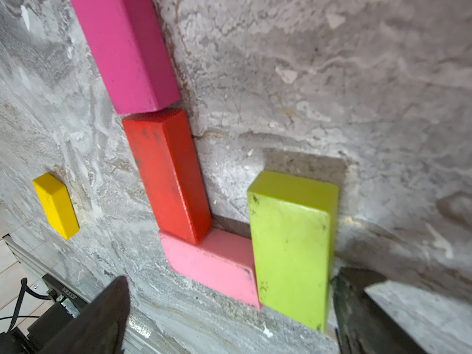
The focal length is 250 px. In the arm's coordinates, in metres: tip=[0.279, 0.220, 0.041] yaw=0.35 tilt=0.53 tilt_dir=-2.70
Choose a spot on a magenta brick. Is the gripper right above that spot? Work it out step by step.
Magenta brick: at (118, 24)
Where the gripper would land: (253, 259)
Error right in the picture: about -0.054 m
Error up in the picture: about 0.083 m
Picture right, in the arm's axes = (cos(yaw), sin(yaw)) = (cos(0.35), sin(0.35)) = (0.939, 0.343)
Picture up, in the arm's axes = (-sin(yaw), cos(yaw)) = (-0.343, 0.939)
Move = error right * picture right + error up * picture up = -0.054 * (0.939, 0.343) + 0.083 * (-0.343, 0.939) = (-0.079, 0.059) m
New position = tip + move = (0.279, 0.220) + (-0.079, 0.059) = (0.200, 0.279) m
Length of the move = sqrt((-0.079)^2 + 0.059^2) = 0.099 m
Lined up (within 0.02 m)? 0.099 >= 0.02, so no
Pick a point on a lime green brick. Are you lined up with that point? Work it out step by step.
Lime green brick: at (290, 249)
Where the gripper would land: (253, 259)
Error right in the picture: about 0.015 m
Error up in the picture: about 0.015 m
Picture right, in the arm's axes = (cos(yaw), sin(yaw)) = (cos(0.35), sin(0.35)) = (0.939, 0.343)
Picture up, in the arm's axes = (-sin(yaw), cos(yaw)) = (-0.343, 0.939)
Move = error right * picture right + error up * picture up = 0.015 * (0.939, 0.343) + 0.015 * (-0.343, 0.939) = (0.009, 0.019) m
New position = tip + move = (0.279, 0.220) + (0.009, 0.019) = (0.288, 0.239) m
Length of the move = sqrt(0.009^2 + 0.019^2) = 0.021 m
Lined up (within 0.02 m)? 0.021 >= 0.02, so no
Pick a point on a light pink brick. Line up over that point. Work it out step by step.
Light pink brick: at (212, 265)
Where the gripper would land: (253, 259)
Error right in the picture: about -0.022 m
Error up in the picture: about -0.019 m
Picture right, in the arm's axes = (cos(yaw), sin(yaw)) = (cos(0.35), sin(0.35)) = (0.939, 0.343)
Picture up, in the arm's axes = (-sin(yaw), cos(yaw)) = (-0.343, 0.939)
Move = error right * picture right + error up * picture up = -0.022 * (0.939, 0.343) + (-0.019) * (-0.343, 0.939) = (-0.014, -0.025) m
New position = tip + move = (0.279, 0.220) + (-0.014, -0.025) = (0.265, 0.195) m
Length of the move = sqrt((-0.014)^2 + (-0.025)^2) = 0.029 m
Lined up already (within 0.02 m)? 0.029 >= 0.02, so no
